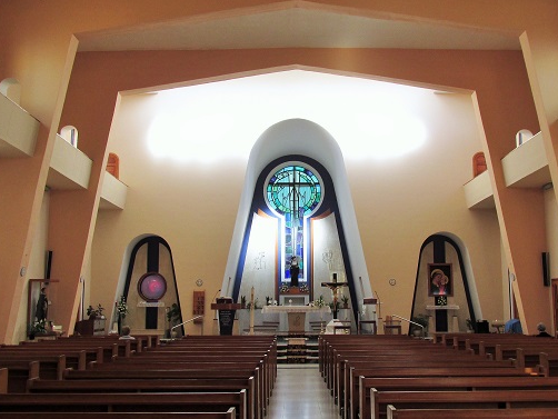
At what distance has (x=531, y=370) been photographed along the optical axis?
572 cm

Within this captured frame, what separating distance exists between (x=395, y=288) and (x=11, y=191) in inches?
358

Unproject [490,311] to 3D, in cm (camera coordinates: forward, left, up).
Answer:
(1597, -476, -230)

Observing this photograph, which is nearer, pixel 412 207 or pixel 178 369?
pixel 178 369

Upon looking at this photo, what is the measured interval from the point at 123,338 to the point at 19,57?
4256 millimetres

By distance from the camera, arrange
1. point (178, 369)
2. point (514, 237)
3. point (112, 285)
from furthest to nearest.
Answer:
point (112, 285) > point (514, 237) > point (178, 369)

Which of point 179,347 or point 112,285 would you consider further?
point 112,285

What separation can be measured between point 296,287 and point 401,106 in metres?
5.64

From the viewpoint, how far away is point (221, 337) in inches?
447

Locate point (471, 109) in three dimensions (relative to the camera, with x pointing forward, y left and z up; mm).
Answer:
(16402, -4444, 2305)

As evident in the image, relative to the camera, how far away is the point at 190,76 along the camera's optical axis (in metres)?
12.8

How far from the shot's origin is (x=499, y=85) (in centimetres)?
1258

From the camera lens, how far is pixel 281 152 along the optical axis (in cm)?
2053

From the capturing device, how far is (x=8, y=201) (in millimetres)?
10353

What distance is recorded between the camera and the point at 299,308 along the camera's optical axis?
15952 mm

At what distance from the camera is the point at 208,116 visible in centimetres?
1663

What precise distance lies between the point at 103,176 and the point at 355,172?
6.07 metres

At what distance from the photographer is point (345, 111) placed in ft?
54.5

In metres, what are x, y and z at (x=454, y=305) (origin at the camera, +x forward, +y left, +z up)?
(17.57, -4.32, -2.36)

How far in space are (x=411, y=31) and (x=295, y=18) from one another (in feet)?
6.75

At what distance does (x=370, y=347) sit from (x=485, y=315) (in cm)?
811

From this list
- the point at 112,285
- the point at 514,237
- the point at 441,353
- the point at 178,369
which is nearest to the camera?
the point at 178,369

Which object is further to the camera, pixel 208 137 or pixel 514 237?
pixel 208 137
